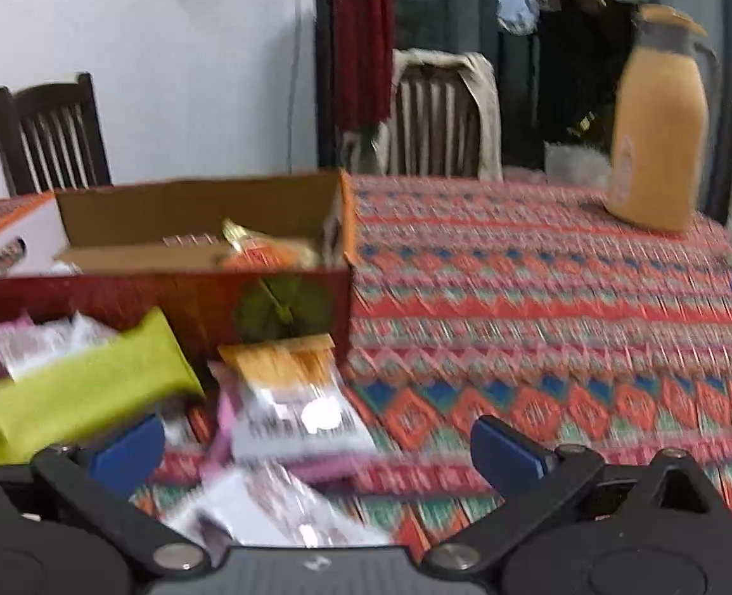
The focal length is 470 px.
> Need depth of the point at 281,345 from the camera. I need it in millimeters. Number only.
252
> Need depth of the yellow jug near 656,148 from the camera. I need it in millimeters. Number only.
523
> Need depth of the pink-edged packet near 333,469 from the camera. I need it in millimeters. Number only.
205
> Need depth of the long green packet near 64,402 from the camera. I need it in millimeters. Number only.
168
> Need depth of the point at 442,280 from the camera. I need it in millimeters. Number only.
405
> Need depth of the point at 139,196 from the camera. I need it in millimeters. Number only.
446
